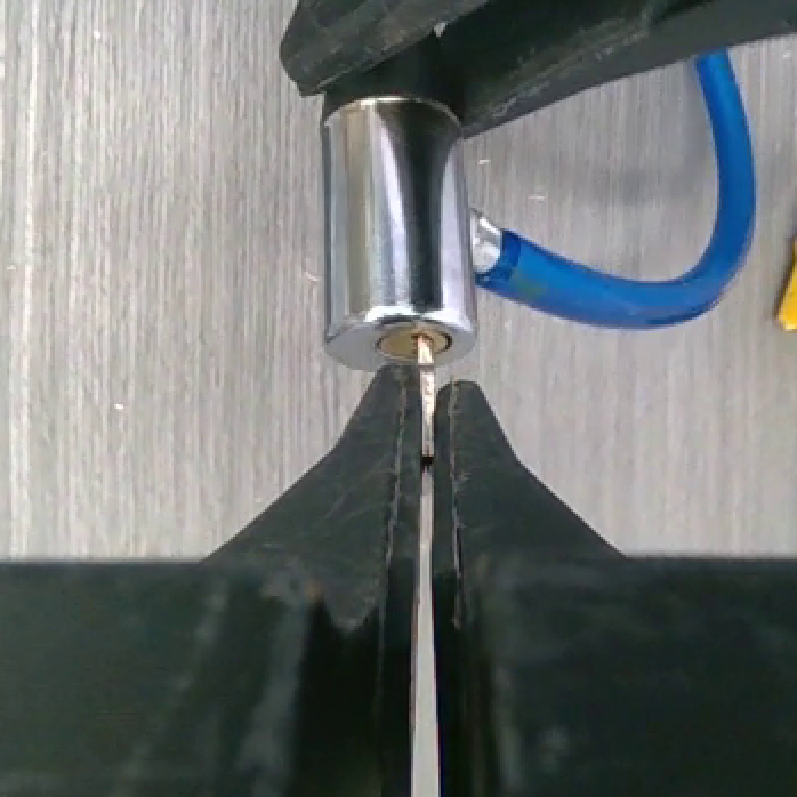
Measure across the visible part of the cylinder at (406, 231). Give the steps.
True span ≈ 2.3 cm
Endpoints: (326, 233), (470, 231)
Apparent span = √((470 − 326)² + (233 − 231)²) = 144 px
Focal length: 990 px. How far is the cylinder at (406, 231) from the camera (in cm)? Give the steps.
Depth = focal length × true span ÷ apparent span = 990 × 2.3 ÷ 144 = 15.8 cm
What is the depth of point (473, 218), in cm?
17.0
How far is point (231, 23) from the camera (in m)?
0.315
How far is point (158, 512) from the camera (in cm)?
31.4
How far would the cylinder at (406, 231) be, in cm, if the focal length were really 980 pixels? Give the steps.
Depth = focal length × true span ÷ apparent span = 980 × 2.3 ÷ 144 = 15.7 cm
